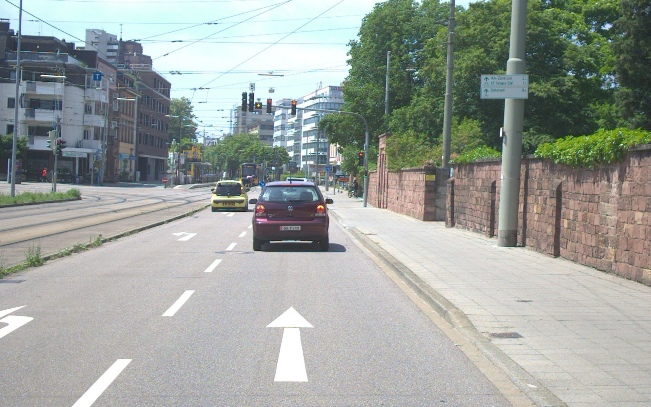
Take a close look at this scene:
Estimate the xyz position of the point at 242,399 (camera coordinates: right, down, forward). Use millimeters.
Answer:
(-558, 1378, 8075)

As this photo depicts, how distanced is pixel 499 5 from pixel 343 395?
195ft

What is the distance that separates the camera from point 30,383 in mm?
8592

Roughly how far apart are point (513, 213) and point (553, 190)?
171 centimetres

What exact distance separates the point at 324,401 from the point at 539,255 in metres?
14.1

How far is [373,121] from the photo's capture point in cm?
7480

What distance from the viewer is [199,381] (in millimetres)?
8793

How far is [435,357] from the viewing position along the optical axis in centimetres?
986

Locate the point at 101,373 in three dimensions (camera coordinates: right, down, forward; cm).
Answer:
(-173, 134, 904)

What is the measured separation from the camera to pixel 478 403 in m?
8.10

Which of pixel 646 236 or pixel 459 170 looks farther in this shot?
pixel 459 170

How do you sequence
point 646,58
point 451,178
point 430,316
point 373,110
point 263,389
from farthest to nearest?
point 373,110 → point 451,178 → point 646,58 → point 430,316 → point 263,389

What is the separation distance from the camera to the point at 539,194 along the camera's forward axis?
24486mm

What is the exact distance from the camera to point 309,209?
77.8ft

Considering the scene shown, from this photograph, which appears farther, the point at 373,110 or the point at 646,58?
the point at 373,110

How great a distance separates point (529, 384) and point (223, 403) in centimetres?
230

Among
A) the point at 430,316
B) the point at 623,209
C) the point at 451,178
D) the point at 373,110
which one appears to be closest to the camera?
the point at 430,316

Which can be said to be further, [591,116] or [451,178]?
[591,116]

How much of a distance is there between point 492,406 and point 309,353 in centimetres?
250

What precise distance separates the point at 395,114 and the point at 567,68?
13.3 meters

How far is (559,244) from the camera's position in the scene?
2179 cm

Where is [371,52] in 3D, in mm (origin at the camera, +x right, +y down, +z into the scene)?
(3178, -9686, 76968)

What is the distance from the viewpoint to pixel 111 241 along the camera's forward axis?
2580cm
